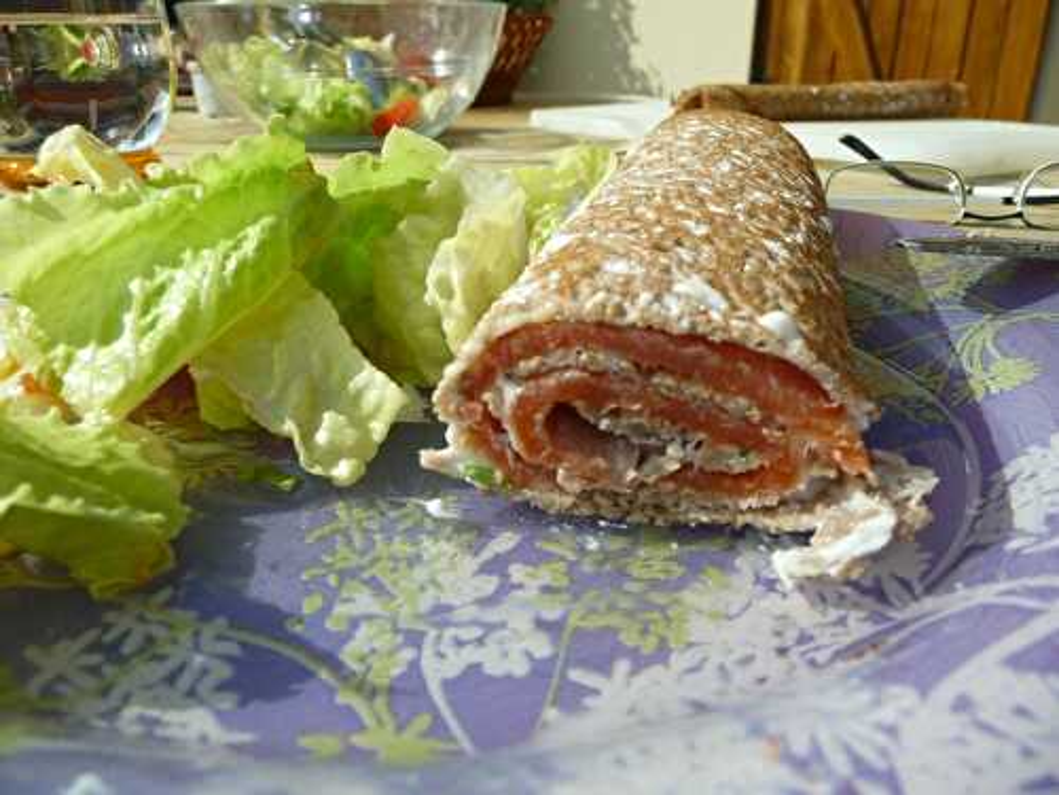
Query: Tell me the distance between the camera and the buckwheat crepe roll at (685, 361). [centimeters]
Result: The camera's distance to the buckwheat crepe roll at (685, 361) comes out to 23.4 cm.
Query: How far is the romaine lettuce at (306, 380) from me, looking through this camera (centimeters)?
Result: The romaine lettuce at (306, 380) appears at a camera distance of 25.9 cm.
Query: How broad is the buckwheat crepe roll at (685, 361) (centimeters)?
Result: The physical width of the buckwheat crepe roll at (685, 361) comes out to 6.5 cm.
